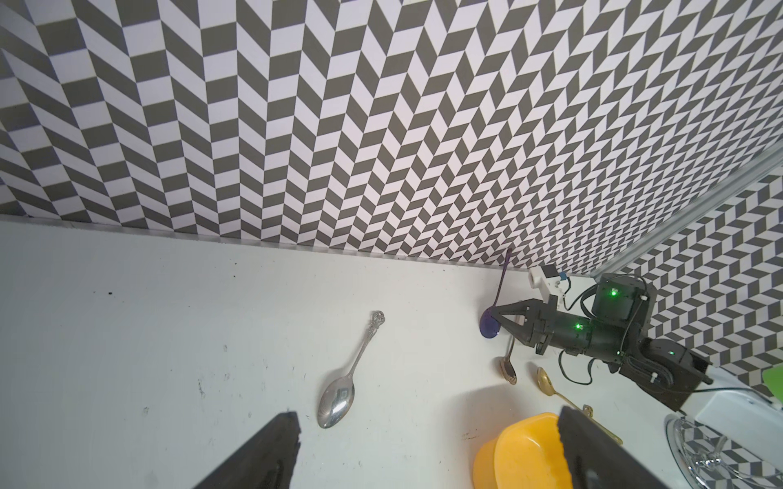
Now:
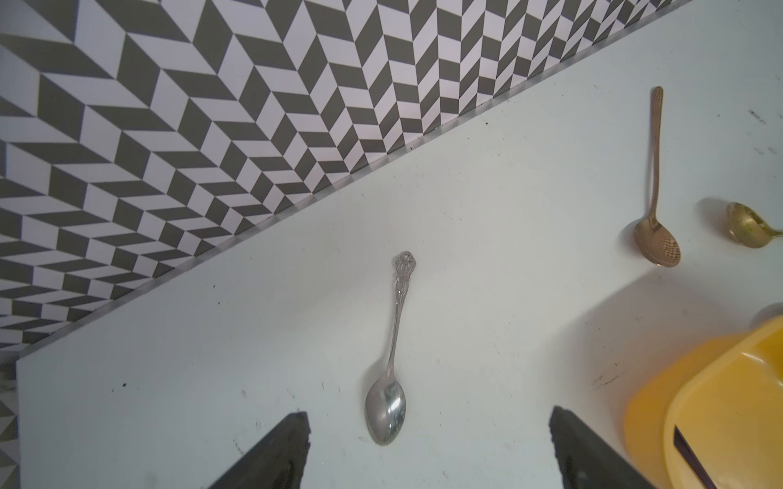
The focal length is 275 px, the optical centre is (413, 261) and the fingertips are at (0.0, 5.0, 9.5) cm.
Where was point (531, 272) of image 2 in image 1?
[444, 358]
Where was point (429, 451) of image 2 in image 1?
[354, 444]
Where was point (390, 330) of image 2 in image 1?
[355, 353]
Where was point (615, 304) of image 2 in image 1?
[482, 395]
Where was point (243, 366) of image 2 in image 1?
[230, 328]
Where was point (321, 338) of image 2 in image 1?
[303, 336]
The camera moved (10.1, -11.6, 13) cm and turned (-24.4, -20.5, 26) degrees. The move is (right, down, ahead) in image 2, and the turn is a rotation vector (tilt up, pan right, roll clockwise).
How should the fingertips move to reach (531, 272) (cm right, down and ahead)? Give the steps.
Match in image 1: (444, 358)
Lens distortion: small, but non-square pixels can throw off triangulation
Depth by eye ≈ 27.5 cm
Right of the camera = (x − centre x) × depth / focal length = (531 − 413) × 27.5 / 275 = 11.8 cm
Down from the camera = (y − centre y) × depth / focal length = (272 − 261) × 27.5 / 275 = 1.1 cm
From the fingertips = (right, down, depth) − fingertips = (11.8, 1.1, 27.5) − (0.0, 5.0, 9.5) = (11.8, -3.9, 18.0) cm
Would the fingertips close on that exact spot? no
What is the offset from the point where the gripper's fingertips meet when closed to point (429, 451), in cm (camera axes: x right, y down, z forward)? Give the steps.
Match in image 1: (354, 444)
Lens distortion: small
Corrected for the turn = (354, 444) rotated by (24.4, 20.5, -26) degrees = (504, 296)
Shift in y = 296 − 451 = -155 px
Pixels from centre = 296 − 261 = 35 px
Depth = (focal length × move down − pixels from centre × move ahead) / shift = (275 × (-11.6) − 35 × 13) / (-155) = (-3190 − 455) / (-155) = -3645 / (-155) = 23.5 cm
Right of the camera ≈ 1.2 cm
Down from the camera ≈ 15.2 cm
From the fingertips = (right, down, depth) − fingertips = (1.2, 15.2, 23.5) − (0.0, 5.0, 9.5) = (1.2, 10.2, 14.0) cm
Would the fingertips close on that exact spot? no
